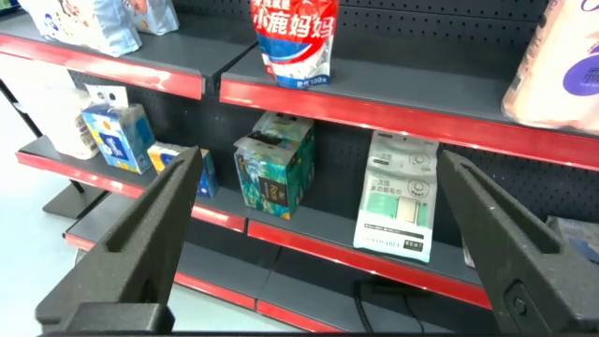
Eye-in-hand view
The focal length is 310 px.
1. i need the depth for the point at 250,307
That's 95.6 centimeters.
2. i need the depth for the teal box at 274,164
That's 65.5 centimeters.
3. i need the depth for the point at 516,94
That's 41.6 centimeters.
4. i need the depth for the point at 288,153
That's 67.0 centimeters.
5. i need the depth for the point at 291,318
That's 92.1 centimeters.
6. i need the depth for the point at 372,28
That's 65.4 centimeters.
